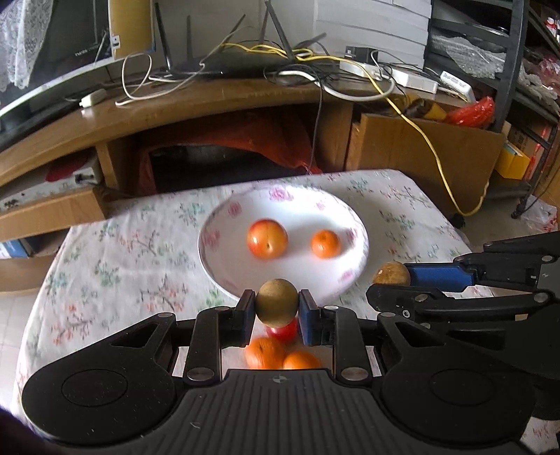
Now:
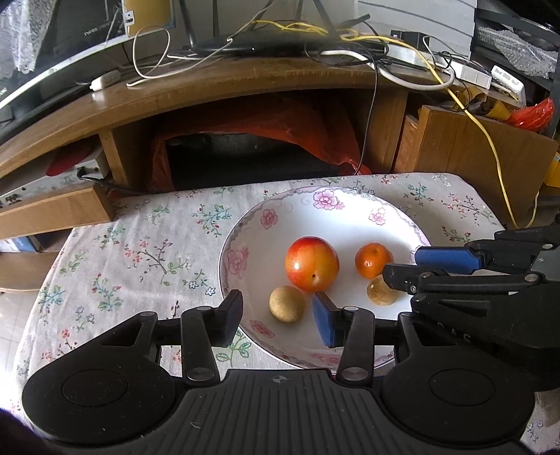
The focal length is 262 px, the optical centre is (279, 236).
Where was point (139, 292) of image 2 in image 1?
[134, 271]
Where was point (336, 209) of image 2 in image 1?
[287, 200]
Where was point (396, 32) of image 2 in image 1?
[350, 48]
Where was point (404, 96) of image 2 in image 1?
[350, 106]
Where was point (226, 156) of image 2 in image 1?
[200, 164]
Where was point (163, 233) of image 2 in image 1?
[151, 226]
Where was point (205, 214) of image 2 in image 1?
[184, 210]
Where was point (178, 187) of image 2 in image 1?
[160, 190]
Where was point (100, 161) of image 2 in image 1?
[95, 169]
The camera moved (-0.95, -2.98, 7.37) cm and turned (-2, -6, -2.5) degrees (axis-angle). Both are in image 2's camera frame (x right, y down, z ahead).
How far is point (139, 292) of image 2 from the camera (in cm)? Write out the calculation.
Match in image 1: (134, 271)
Lens distortion: too large to triangulate
Estimated depth ≈ 22.2 cm
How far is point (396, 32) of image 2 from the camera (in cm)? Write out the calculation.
Match in image 1: (350, 48)
Lens distortion: too large to triangulate
Estimated depth ≈ 42.8 cm
